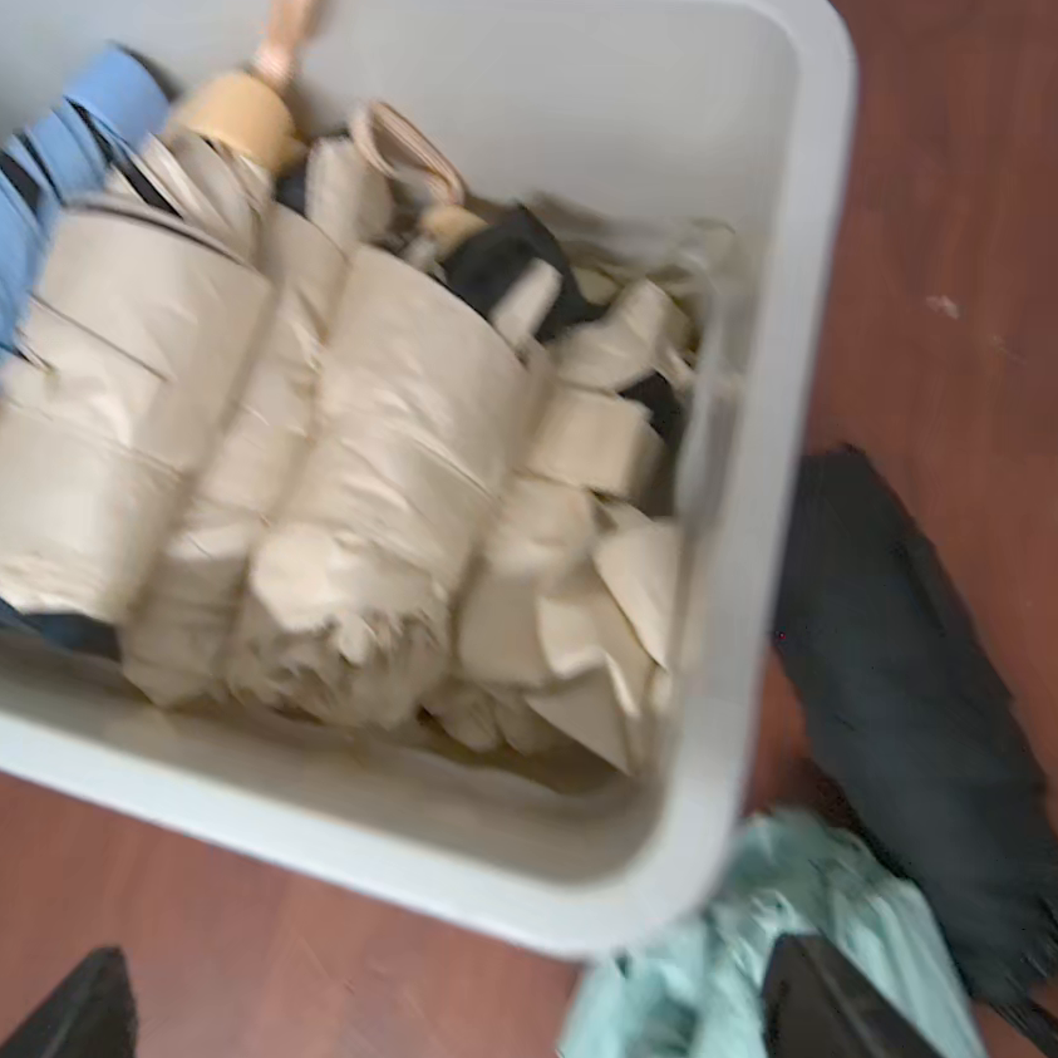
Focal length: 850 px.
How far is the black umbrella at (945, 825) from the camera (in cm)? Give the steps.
True span ~ 5.4 cm
Endpoints: (880, 859), (1045, 774)
Apparent span = sqrt((1045 - 880)**2 + (859 - 774)**2) = 186 px
Depth = focal length * true span / apparent span = 850 * 5.4 / 186 = 24.7 cm
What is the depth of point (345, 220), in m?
0.278
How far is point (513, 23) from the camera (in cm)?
23.1
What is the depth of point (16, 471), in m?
0.234
